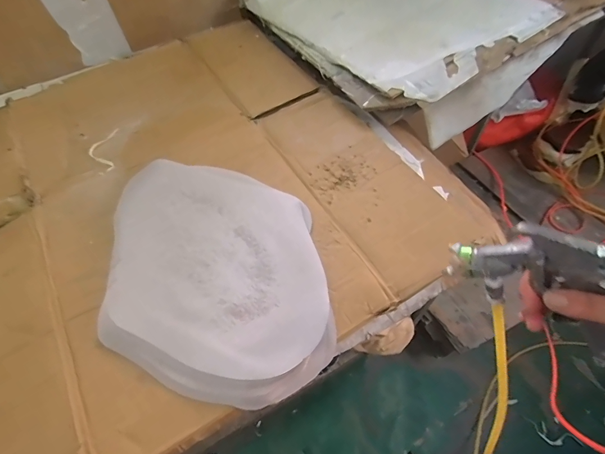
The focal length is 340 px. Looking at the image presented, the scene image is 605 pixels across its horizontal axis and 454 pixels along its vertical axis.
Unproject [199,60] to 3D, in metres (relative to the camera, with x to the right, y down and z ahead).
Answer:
(-0.311, -0.502, 1.022)

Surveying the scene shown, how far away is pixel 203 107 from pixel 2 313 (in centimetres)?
63.1

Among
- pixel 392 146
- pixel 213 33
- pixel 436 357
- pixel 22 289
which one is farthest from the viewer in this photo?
pixel 436 357

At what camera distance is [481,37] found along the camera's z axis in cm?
88.7

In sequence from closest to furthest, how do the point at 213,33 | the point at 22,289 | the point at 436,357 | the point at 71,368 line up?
the point at 71,368 → the point at 22,289 → the point at 213,33 → the point at 436,357

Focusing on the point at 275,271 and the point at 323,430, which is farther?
the point at 323,430

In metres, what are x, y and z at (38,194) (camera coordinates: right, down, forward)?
(-0.596, -0.073, 0.767)

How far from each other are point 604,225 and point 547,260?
1452 millimetres

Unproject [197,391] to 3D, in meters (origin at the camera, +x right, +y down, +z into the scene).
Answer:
(-0.169, 0.264, 0.543)

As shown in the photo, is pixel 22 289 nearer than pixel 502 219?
Yes

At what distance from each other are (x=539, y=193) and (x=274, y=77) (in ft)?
4.128

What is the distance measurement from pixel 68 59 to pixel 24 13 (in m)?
0.145

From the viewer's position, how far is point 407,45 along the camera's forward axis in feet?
2.814

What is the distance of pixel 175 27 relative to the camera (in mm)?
1155

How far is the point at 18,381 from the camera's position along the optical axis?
0.561 meters

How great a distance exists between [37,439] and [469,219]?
854 mm

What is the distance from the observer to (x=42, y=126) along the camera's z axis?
0.887 metres

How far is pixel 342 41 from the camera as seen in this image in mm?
943

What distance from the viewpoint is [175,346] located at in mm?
563

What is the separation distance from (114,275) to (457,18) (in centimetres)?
102.5

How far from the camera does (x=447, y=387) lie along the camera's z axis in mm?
1168

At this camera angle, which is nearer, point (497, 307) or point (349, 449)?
point (497, 307)

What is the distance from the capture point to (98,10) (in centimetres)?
105.1
